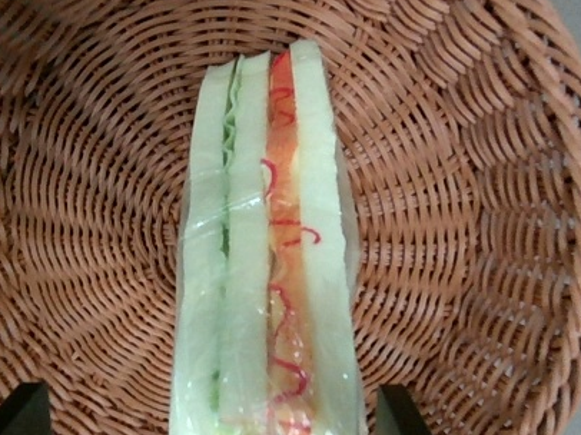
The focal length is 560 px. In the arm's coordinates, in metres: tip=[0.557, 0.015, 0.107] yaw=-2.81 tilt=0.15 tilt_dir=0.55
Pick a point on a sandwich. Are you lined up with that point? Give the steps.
Sandwich: at (262, 321)
Where the gripper would land: (217, 391)
Offset right in the picture ≈ 0.015 m
Offset up in the picture ≈ 0.025 m
Picture right, in the arm's axes = (cos(yaw), sin(yaw)) = (cos(-2.81), sin(-2.81)) = (-0.946, -0.326)
Picture up, in the arm's axes = (-sin(yaw), cos(yaw)) = (0.326, -0.946)
Move = offset right * picture right + offset up * picture up = 0.015 * (-0.946, -0.326) + 0.025 * (0.326, -0.946) = (-0.006, -0.029) m
Target = tip + move = (0.557, 0.015) + (-0.006, -0.029) = (0.551, -0.014) m
Length of the move = sqrt((-0.006)^2 + (-0.029)^2) = 0.030 m
Lined up (within 0.02 m)? 0.030 >= 0.02, so no
